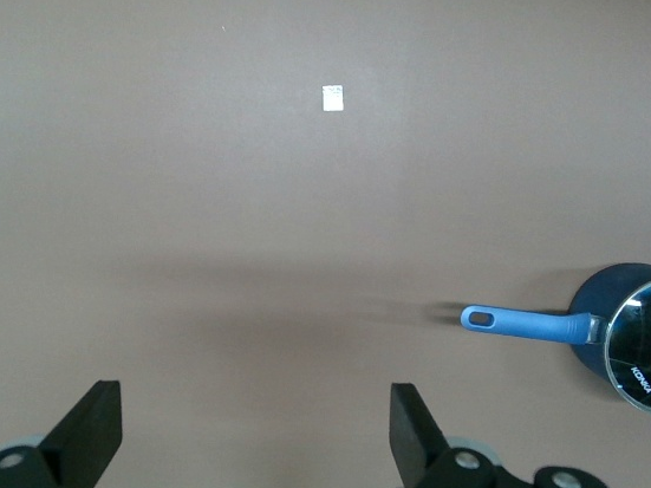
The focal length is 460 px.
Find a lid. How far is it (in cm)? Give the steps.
Location: (632, 336)
Opposite edges: (632, 293), (632, 403)
Span in the image = 403 - 293 = 110 px
Real span ≈ 12.6 cm
Distance = focal length × real span / span in the image = 460 × 12.6 / 110 = 52.7 cm
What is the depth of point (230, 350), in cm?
60.9
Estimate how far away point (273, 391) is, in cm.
61.4
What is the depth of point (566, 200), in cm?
58.0
